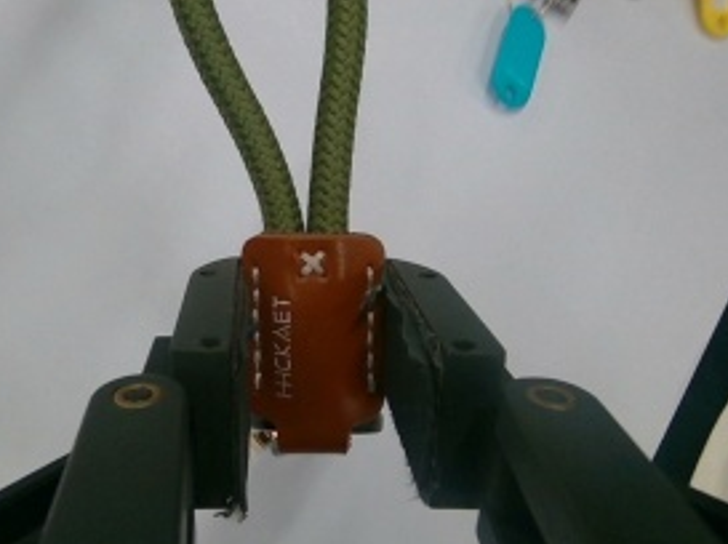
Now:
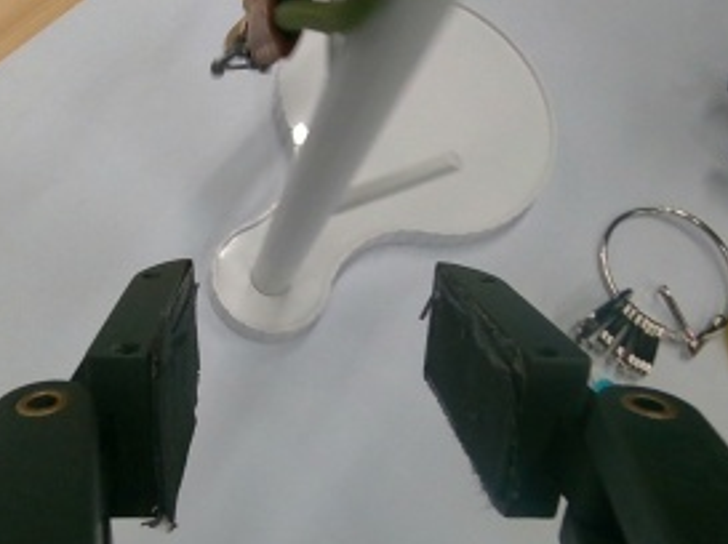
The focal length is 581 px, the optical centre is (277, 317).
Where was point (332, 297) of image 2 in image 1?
out of view
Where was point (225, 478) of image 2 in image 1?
[23, 101]
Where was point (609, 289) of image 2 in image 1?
out of view
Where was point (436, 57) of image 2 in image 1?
out of view
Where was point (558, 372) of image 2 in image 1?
on the gripper
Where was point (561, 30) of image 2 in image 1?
out of view
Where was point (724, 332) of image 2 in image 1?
out of view
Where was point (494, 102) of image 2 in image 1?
out of view
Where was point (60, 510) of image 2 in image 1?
on the gripper
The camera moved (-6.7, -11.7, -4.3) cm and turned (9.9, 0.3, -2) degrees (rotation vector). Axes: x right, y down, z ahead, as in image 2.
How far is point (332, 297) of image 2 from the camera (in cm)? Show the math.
Same point in image 1: out of view, so can't triangulate
Depth by eye ≈ 29.9 cm
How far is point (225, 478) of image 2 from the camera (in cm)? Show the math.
Same point in image 1: (23, 101)
Lens distortion: small
Without the rotation = (23, 101) rotated by (-9.9, -0.3, 2) degrees = (37, 201)
Disparity in y = 201 - 478 = -277 px
Pixels from centre = 201 - 317 = -116 px
Depth = (focal length × move down - pixels from centre × move ahead) / disparity = (581 × (-11.7) - (-116) × (-4.3)) / (-277) = (-6797.7 - 498.8) / (-277) = -7296.5 / (-277) = 26.3 cm
